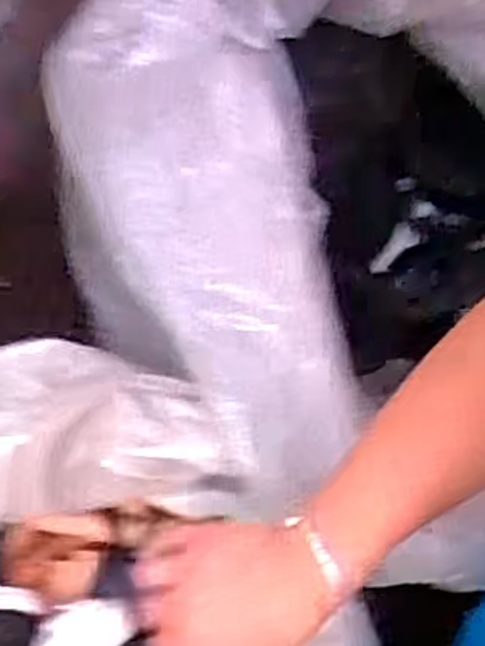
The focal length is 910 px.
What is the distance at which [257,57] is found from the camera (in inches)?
33.84

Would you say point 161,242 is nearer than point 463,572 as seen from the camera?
No

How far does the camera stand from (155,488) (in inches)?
26.91

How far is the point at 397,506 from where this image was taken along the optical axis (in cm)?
50.7

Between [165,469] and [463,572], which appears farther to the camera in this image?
[165,469]

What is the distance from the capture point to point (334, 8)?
2.688 ft

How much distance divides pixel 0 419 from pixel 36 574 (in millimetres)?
163

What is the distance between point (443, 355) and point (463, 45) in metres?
0.411

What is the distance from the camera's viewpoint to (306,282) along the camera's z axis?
0.669 metres

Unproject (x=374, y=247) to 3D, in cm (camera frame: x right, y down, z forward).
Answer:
(15.0, -8.6, 101.8)

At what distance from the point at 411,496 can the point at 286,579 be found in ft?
0.284

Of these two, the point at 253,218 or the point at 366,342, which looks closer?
the point at 253,218

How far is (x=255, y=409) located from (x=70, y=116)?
1.082 feet

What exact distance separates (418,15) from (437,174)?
0.198 meters

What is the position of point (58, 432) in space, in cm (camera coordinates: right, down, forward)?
(-12.1, 7.2, 63.2)

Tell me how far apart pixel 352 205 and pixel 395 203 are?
0.048m

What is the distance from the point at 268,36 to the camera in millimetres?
860

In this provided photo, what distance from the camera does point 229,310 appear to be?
2.087 ft

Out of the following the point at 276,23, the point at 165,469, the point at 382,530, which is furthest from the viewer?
the point at 276,23

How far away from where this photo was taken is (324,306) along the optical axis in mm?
653

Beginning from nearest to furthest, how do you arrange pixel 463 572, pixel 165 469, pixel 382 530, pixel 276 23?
pixel 382 530 → pixel 463 572 → pixel 165 469 → pixel 276 23

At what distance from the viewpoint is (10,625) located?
69.6cm

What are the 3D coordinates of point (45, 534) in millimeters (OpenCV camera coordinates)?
(-150, 163, 741)
